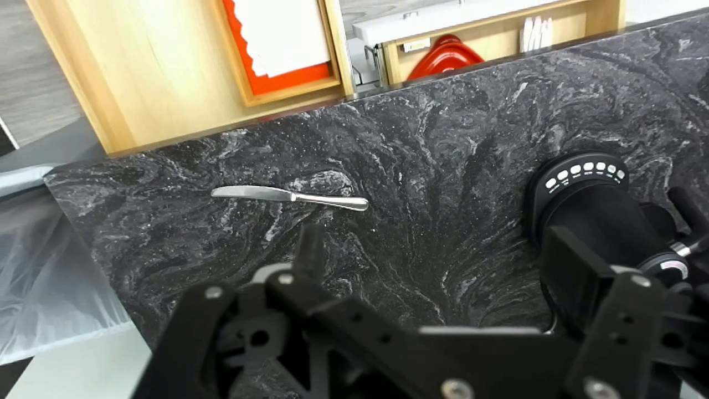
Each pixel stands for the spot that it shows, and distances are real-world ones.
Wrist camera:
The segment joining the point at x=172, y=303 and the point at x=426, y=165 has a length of 457 mm.
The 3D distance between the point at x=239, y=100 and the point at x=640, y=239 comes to 630 mm.
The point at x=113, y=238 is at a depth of 586 mm.
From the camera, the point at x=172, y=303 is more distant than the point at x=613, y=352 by 571 mm.
